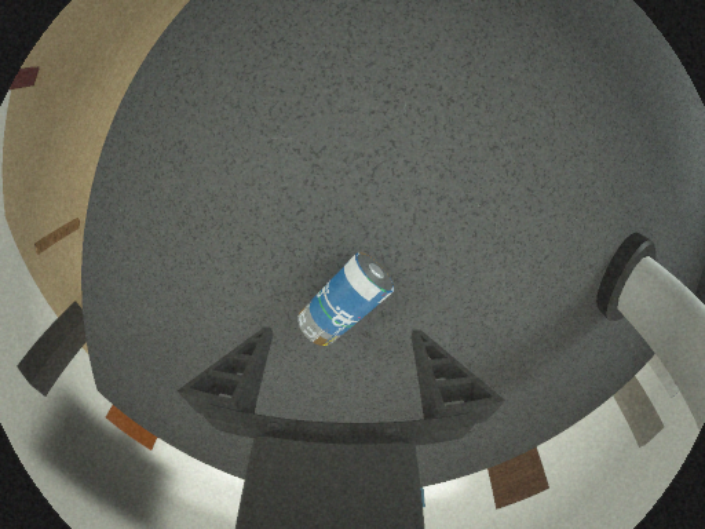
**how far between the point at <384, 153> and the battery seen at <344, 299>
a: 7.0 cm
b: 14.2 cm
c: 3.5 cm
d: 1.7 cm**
a

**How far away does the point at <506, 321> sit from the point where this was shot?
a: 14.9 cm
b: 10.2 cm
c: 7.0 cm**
a

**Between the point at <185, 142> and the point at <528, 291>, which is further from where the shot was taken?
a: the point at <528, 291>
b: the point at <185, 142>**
a

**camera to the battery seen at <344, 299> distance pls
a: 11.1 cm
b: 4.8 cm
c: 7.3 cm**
a

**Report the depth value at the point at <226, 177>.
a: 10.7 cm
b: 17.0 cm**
a

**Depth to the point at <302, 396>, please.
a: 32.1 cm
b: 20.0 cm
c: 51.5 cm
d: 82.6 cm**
b

